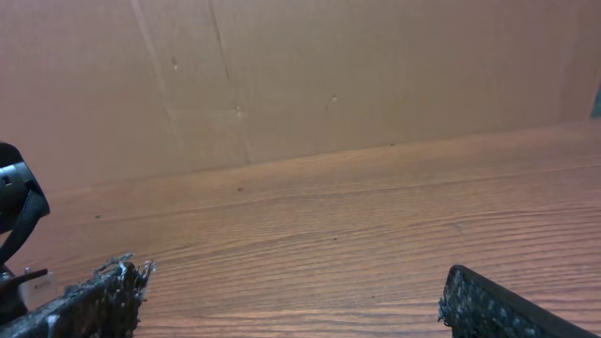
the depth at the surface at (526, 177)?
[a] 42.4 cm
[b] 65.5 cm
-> [a]
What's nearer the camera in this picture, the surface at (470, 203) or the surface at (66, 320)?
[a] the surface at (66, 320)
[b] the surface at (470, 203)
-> [a]
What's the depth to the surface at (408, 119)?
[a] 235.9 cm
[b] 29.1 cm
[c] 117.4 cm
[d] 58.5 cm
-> [d]
